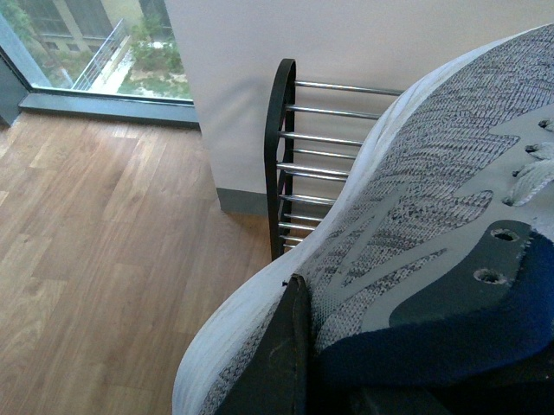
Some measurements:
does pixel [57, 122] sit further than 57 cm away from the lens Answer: yes
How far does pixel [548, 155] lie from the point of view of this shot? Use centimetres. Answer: about 9.4 cm
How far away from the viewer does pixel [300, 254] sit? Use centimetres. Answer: about 15.1 cm
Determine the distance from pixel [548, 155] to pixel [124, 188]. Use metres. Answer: about 1.116 m
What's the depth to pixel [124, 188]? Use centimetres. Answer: about 106.6 cm
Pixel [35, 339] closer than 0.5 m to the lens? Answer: no
